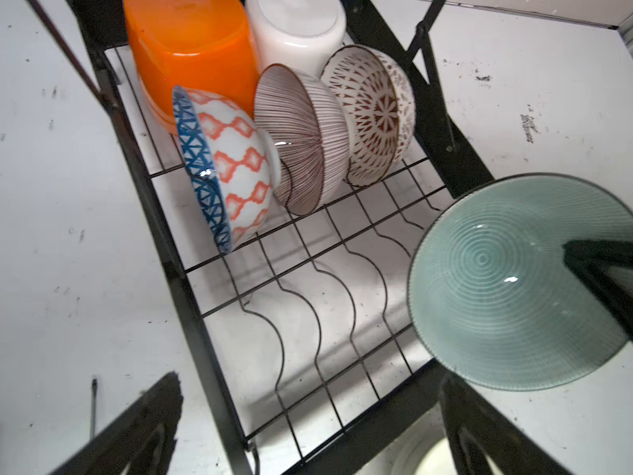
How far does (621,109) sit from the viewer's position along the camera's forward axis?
0.440 m

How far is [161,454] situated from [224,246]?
0.124 m

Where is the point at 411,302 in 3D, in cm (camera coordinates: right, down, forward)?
(5.4, 3.4, 15.5)

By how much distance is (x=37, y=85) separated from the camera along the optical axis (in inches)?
10.40

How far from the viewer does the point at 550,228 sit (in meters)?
0.157

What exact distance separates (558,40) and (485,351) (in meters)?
0.575

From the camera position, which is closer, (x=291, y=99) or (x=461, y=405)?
(x=461, y=405)

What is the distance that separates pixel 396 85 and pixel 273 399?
25.2 cm

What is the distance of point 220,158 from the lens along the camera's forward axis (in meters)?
0.153

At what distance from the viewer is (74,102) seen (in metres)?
0.267

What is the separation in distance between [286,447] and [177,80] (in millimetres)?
283

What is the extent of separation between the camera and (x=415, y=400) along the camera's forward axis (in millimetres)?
201

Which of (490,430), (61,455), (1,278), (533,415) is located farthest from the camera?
(533,415)

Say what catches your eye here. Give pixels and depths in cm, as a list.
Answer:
- orange bowl [190, 53]: 18.9 cm
- white bowl [296, 29]: 24.7 cm
- blue geometric bowl [226, 164]: 15.6 cm
- brown-patterned bowl [374, 119]: 27.6 cm
- striped bowl [301, 139]: 25.4 cm

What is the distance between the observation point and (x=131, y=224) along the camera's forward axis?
24.4 cm

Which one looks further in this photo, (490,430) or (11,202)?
(11,202)

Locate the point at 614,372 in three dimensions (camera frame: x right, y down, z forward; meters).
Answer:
(0.321, 0.136, 0.300)

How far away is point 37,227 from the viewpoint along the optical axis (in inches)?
8.98
